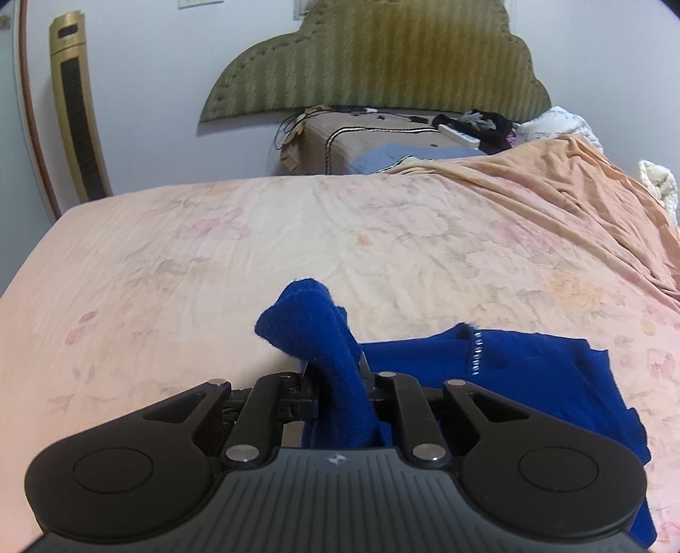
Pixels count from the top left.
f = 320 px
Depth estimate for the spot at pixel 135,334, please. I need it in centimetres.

Its depth is about 26.5cm.

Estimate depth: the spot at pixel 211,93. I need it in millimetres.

About 967mm.

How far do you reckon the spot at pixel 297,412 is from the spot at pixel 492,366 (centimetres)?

Best guess: 22.7cm.

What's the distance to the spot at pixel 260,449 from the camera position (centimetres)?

6.1cm or so.

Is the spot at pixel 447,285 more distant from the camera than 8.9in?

Yes.

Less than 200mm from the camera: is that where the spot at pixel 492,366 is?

No.

